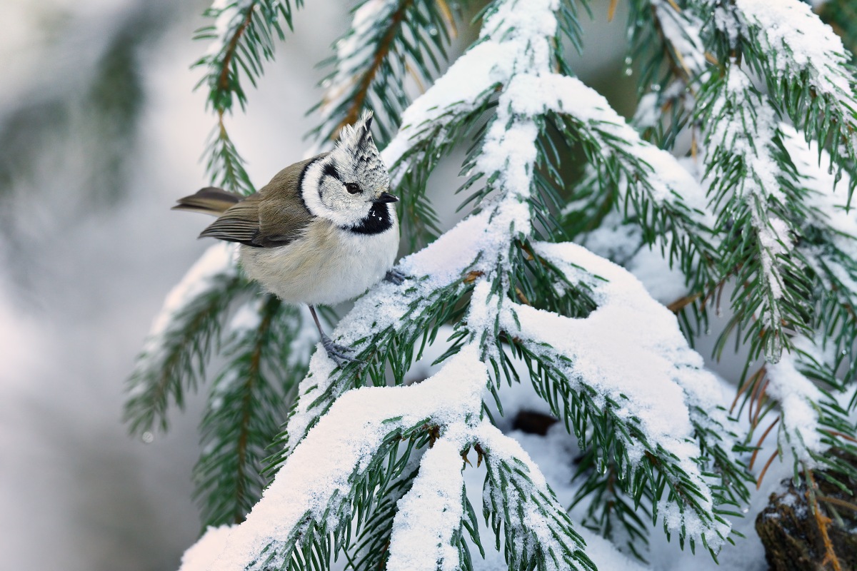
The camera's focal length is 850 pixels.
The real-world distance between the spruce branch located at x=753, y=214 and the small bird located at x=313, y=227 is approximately 0.221 meters.
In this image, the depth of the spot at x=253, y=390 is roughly 0.514 meters.
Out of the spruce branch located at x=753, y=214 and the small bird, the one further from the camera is the small bird.
